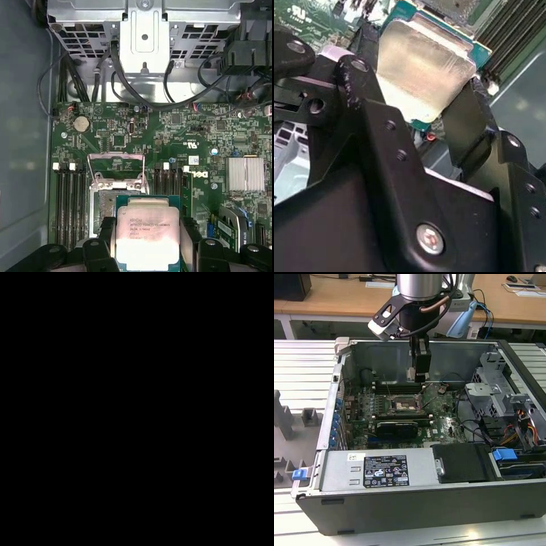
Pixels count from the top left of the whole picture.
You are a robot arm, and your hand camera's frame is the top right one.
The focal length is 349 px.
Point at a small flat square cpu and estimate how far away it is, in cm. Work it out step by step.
Position in the image: (418, 57)
Endpoints: (378, 41), (458, 91)
Span in the image = sqrt((458 - 378)^2 + (91 - 41)^2) = 94 px
True span: about 4.1 cm
Distance = focal length * true span / span in the image = 349 * 4.1 / 94 = 15.2 cm
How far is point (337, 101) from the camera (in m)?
0.108
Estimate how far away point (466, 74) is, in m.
0.146
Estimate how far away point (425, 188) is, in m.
0.073
